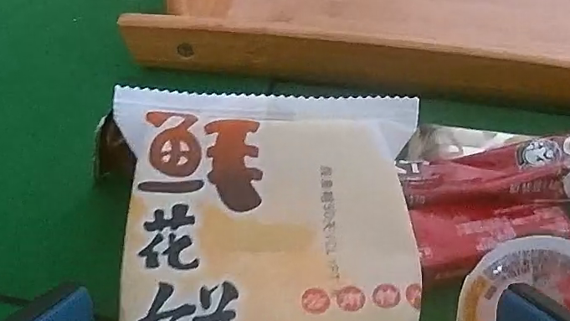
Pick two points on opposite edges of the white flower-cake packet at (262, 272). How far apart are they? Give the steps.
Real size ≈ 8.0 cm
Edge pixels: (121, 272), (421, 274)
Size in pixels = √((421 − 121)² + (274 − 272)²) = 300 px
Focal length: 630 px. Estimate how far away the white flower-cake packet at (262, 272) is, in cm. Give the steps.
Depth = focal length × real size / size in pixels = 630 × 8.0 / 300 = 16.8 cm
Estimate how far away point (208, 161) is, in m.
0.175
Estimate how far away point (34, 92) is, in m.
0.277
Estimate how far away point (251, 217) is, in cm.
16.9
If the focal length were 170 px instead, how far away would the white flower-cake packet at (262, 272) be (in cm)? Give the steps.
Depth = focal length × real size / size in pixels = 170 × 8.0 / 300 = 4.5 cm
